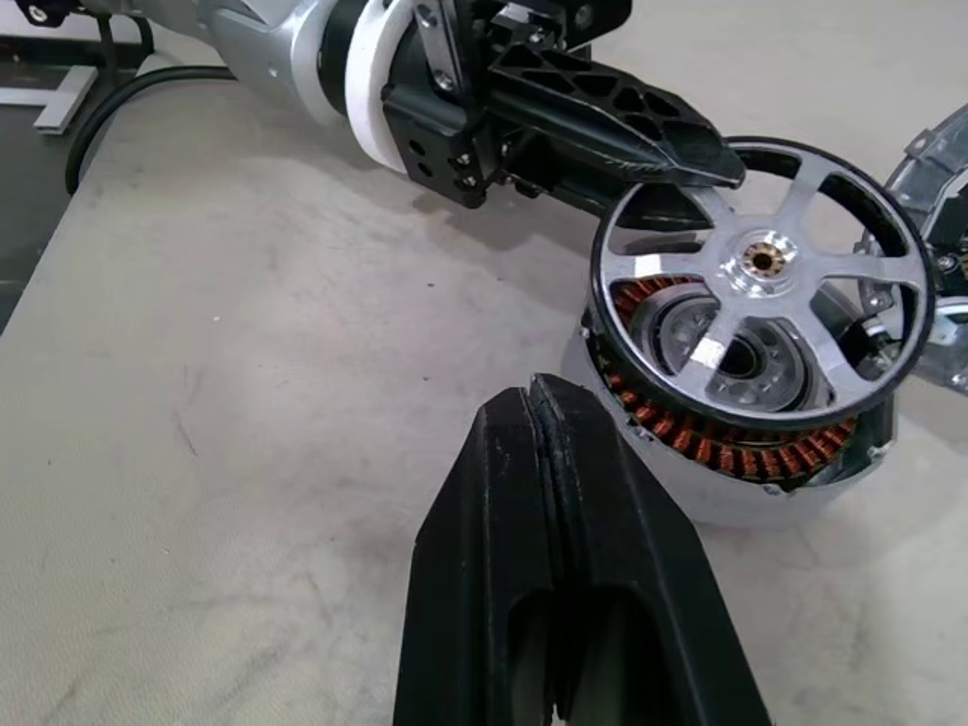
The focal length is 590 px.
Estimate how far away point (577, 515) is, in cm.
6.4
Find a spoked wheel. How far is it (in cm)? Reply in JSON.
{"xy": [747, 341], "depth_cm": 16.2}
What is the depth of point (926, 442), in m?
0.182
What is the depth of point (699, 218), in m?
0.154
